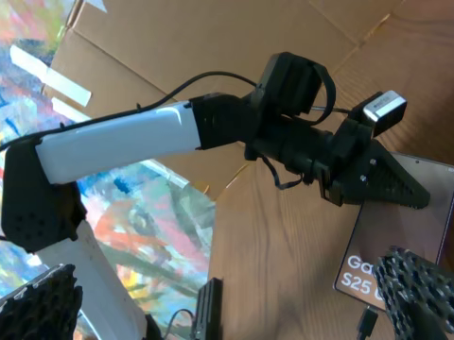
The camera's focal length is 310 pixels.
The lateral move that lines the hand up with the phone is 17.9 cm to the right.
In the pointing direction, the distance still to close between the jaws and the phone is 18.9 cm.
